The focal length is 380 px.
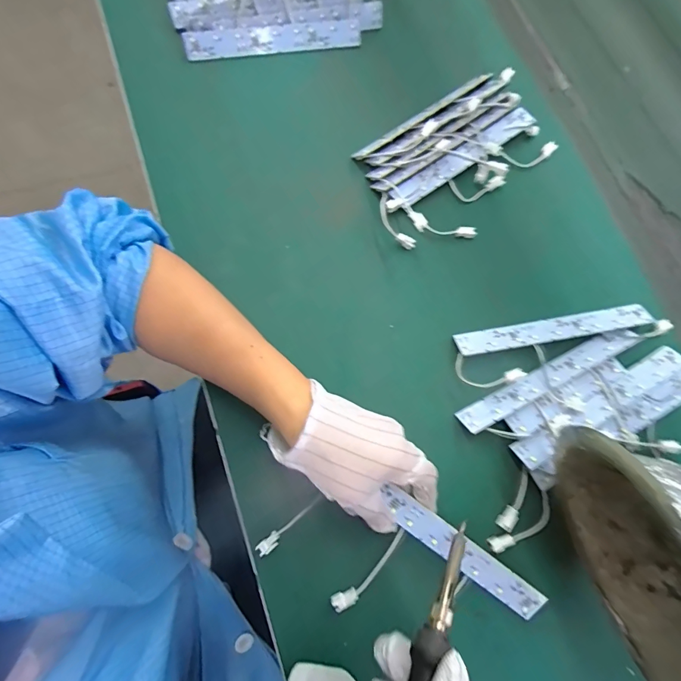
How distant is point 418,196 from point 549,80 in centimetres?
26.2

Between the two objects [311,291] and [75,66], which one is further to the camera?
[75,66]

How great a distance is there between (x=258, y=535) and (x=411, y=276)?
0.877ft

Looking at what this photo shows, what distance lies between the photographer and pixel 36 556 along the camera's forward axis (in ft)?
0.66

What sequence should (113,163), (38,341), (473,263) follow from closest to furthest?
(38,341)
(473,263)
(113,163)

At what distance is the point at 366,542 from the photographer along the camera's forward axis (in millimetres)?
301

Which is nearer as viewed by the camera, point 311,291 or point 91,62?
point 311,291

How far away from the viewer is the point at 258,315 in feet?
1.19

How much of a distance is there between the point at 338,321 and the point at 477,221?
187 mm

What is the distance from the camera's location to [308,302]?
360 millimetres

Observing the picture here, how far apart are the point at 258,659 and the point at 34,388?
385 millimetres

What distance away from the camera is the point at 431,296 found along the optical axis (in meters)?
0.37

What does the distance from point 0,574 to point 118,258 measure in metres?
0.20

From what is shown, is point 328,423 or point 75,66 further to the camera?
point 75,66

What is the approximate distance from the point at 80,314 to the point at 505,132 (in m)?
0.44

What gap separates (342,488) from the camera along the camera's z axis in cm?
25.2

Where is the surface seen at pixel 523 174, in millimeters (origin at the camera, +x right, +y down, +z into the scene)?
(200, -182, 410)

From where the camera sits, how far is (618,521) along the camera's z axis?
0.969 feet

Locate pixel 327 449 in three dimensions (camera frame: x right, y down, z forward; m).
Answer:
(-0.008, 0.072, 0.249)

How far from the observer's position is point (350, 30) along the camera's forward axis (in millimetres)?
435

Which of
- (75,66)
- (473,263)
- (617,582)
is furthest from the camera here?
(75,66)

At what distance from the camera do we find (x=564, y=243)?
402 mm

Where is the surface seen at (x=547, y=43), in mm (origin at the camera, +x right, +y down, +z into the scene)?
(264, -378, 479)
